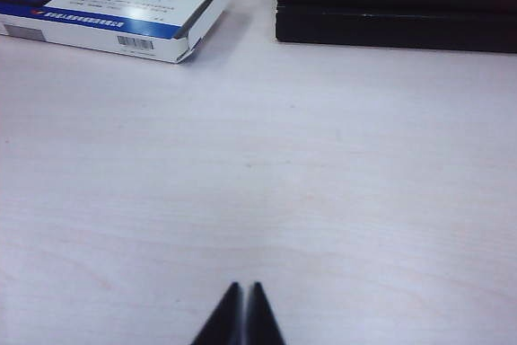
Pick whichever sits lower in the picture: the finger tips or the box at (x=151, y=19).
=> The finger tips are lower in the picture.
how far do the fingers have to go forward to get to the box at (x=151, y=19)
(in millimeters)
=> 270 millimeters ahead.
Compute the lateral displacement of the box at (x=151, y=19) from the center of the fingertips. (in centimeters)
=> Close to 10.6 centimeters left.
